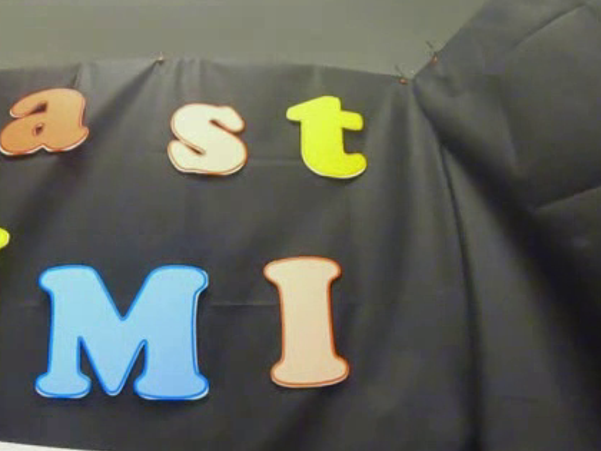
The estimated depth of the spot at (464, 195) from the camera is 100.4 cm.
Between the spot at (113, 371) and the spot at (145, 32), the nearer to the camera turns out to be the spot at (113, 371).
Measured from the camera, the spot at (88, 301) is 84.1 cm away.
In camera coordinates, the spot at (294, 165) has a depth of 110.4 cm.
Looking through the camera, the spot at (132, 205) is about 96.3 cm away.
Measured from the camera, the spot at (133, 156) is 102.4 cm away.
